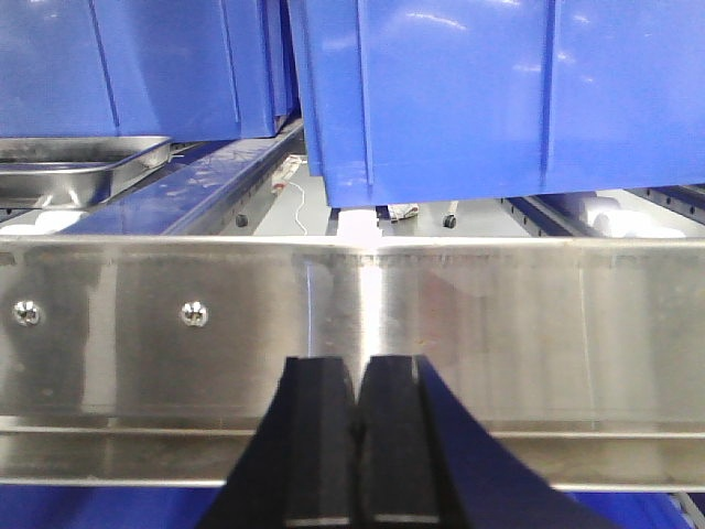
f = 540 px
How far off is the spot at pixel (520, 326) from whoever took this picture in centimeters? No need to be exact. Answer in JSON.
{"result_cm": 20}
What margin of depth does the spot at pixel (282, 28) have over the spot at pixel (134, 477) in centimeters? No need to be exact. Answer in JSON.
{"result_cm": 36}
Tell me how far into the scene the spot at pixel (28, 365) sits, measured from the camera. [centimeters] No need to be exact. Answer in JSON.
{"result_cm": 20}
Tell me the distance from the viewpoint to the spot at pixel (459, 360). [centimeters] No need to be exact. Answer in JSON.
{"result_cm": 21}
